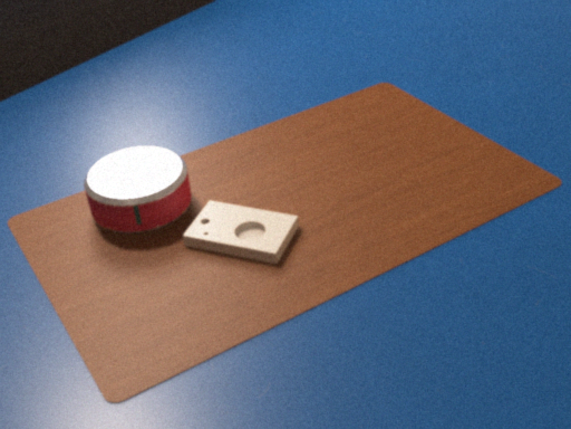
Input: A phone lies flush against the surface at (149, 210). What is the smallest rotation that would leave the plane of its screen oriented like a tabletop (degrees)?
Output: 90 deg
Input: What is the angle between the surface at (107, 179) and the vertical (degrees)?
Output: 90 deg
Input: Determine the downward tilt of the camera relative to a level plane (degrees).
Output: 36 deg
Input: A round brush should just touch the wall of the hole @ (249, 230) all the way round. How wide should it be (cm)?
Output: 2.5 cm
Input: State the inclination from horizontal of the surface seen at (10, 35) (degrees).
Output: 90 deg
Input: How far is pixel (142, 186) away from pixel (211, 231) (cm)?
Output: 6.8 cm
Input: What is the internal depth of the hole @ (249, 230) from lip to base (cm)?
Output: 0.6 cm
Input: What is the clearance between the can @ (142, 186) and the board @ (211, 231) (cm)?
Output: 1.7 cm
